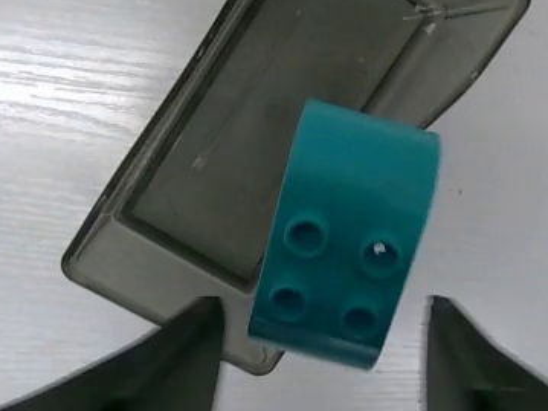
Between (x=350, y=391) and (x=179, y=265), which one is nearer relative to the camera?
(x=179, y=265)

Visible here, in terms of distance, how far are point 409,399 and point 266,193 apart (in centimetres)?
13.0

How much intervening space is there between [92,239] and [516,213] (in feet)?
0.62

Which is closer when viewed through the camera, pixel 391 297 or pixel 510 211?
pixel 391 297

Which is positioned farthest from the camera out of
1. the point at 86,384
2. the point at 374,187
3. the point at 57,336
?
the point at 57,336

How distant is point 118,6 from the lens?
0.787ft

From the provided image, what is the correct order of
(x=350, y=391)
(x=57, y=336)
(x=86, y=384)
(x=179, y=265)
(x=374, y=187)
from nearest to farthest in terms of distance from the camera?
(x=86, y=384) < (x=374, y=187) < (x=179, y=265) < (x=57, y=336) < (x=350, y=391)

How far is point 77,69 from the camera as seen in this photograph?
24.4cm

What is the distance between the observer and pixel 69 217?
0.26 meters

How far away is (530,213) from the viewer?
276 mm

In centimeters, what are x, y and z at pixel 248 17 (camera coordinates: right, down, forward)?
(-1.0, -7.4, 24.4)

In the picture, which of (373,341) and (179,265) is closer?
(373,341)

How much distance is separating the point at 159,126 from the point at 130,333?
9.3 cm

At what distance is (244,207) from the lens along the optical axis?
0.26 meters

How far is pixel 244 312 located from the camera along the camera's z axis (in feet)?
0.79

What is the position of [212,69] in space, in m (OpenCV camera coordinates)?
(-0.024, -0.054, 0.248)

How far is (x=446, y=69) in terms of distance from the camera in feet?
0.71

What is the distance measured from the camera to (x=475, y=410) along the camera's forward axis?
0.281ft

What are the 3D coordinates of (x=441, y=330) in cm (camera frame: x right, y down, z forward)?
(3.3, 2.5, 11.6)

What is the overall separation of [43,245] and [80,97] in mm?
64

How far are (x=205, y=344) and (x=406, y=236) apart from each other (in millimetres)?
49

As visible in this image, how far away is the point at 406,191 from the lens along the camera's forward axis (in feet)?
0.39

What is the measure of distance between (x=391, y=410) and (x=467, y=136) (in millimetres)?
140
